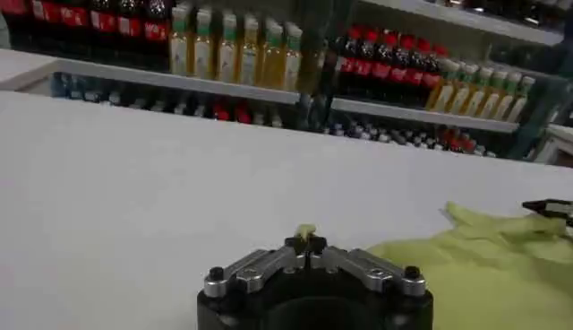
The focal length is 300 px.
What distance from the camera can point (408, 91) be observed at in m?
1.133

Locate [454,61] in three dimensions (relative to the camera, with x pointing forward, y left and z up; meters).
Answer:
(1.166, -0.664, 0.425)

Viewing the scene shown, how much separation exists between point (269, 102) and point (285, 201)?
948 millimetres

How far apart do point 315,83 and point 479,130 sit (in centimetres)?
100.8

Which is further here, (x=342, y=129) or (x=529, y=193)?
(x=342, y=129)

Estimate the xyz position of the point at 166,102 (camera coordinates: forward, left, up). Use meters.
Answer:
(1.114, 0.455, 0.249)

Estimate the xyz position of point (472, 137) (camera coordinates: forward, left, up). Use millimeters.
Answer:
(1490, -939, 157)

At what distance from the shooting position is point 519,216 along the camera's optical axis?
435mm

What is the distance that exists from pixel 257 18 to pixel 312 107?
37.8cm

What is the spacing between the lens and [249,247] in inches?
10.90

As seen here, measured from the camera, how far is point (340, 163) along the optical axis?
1.537ft

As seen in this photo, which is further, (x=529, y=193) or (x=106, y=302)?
(x=529, y=193)

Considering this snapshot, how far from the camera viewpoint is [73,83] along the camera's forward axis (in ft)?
3.523

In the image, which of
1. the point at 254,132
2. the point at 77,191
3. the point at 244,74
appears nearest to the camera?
the point at 77,191

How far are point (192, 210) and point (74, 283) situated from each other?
11.6cm

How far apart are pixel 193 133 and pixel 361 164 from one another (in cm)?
27.1

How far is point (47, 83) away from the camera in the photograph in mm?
637

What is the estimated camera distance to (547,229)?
1.223 ft

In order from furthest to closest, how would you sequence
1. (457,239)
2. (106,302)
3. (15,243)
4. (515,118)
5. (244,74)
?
(515,118) > (244,74) > (457,239) > (15,243) > (106,302)

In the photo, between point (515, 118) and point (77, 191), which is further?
point (515, 118)

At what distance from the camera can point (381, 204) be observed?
39.0 centimetres

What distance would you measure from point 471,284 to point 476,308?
27 mm

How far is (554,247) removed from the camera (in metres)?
0.357
